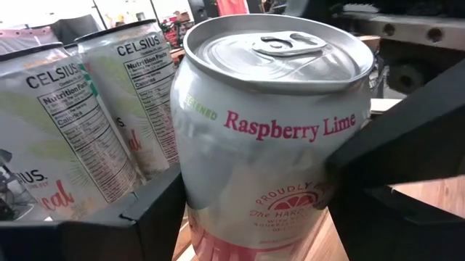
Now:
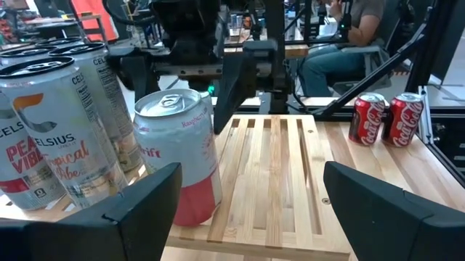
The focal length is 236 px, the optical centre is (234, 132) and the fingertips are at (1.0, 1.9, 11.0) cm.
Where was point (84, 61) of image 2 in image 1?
[95, 51]
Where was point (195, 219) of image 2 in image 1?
out of view
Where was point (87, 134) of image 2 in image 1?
[67, 171]
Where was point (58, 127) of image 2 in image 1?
[15, 158]
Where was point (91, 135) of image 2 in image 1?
[75, 173]
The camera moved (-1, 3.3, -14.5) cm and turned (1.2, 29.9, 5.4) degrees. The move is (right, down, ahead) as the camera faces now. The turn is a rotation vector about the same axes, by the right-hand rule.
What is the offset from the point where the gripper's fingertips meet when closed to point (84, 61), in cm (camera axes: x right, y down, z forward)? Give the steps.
Match in image 1: (95, 51)
Lens distortion: small
Corrected for the turn = (95, 51) rotated by (-1.2, -29.9, -5.4) degrees = (-194, 30)
Parallax in x = -194 − 84 = -278 px
Pixels from centre = -194 − 234 = -428 px
Depth = (focal length × move right − pixels from centre × move ahead) / parallax = (236 × (-1) − (-428) × (-14.5)) / (-278) = (-236 − 6206) / (-278) = -6442 / (-278) = 23.2 cm
Right of the camera ≈ -14.9 cm
Down from the camera ≈ -7.1 cm
From the fingertips = (right, down, depth) − fingertips = (-14.9, -7.1, 23.2) − (1.0, 1.9, 11.0) = (-15.9, -9.0, 12.2) cm
Would closing now pinch that exact spot? no
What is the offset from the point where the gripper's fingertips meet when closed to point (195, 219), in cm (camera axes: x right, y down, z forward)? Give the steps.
Match in image 1: out of view, so can't triangulate
Estimated depth ≈ 22.7 cm
Right of the camera = (x − centre x) × depth / focal length = (195 − 234) × 22.7 / 236 = -3.8 cm
Down from the camera = (y − centre y) × depth / focal length = (219 − 132) × 22.7 / 236 = 8.4 cm
From the fingertips = (right, down, depth) − fingertips = (-3.8, 8.4, 22.7) − (1.0, 1.9, 11.0) = (-4.8, 6.5, 11.7) cm
Would closing now pinch that exact spot? no
